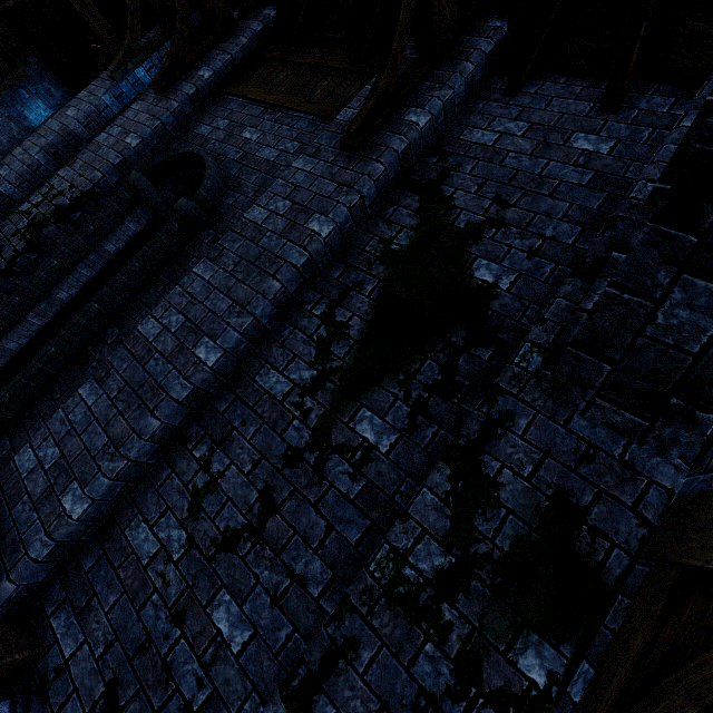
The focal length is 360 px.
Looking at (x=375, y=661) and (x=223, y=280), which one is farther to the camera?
(x=223, y=280)

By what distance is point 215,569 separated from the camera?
2490mm

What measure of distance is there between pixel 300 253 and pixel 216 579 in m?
2.59

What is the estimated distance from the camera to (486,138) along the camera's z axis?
3475mm

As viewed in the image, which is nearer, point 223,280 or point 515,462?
point 515,462

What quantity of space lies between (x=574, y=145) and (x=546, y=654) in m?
3.70

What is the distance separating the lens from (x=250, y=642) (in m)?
2.24

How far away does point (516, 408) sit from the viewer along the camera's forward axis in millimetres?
2094

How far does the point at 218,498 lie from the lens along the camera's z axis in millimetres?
2705

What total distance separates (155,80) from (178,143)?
1053 millimetres

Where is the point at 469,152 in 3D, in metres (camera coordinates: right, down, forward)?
(1.10, -1.99, 3.46)

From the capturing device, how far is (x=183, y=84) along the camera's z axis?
5.31m

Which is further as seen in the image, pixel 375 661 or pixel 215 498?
pixel 215 498

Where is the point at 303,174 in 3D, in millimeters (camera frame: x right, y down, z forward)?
(-533, -1833, 3588)

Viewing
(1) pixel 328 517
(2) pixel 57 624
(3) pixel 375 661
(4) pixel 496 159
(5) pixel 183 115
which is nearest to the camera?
(3) pixel 375 661

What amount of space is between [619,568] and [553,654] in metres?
0.50

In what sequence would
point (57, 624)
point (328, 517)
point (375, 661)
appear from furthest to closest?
point (57, 624), point (328, 517), point (375, 661)

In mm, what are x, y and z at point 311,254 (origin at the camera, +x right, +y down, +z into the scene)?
(-402, -909, 3178)

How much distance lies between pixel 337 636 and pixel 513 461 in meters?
1.32

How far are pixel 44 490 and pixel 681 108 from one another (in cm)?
608

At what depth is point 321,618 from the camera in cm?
219

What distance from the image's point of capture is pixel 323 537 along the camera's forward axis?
2.38m

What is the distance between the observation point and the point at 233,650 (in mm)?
2250
